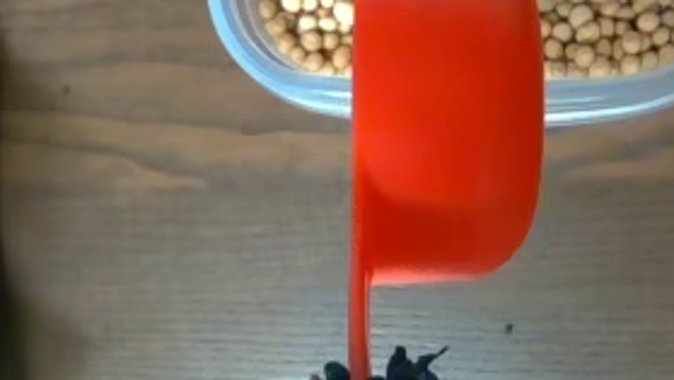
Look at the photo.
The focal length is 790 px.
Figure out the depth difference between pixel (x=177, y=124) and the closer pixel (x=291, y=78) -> Approximately 91 mm.
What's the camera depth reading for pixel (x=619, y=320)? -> Approximately 271 mm.
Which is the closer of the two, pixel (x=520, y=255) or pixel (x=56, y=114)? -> Pixel (x=520, y=255).
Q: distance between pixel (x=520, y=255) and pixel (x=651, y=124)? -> Approximately 64 mm.
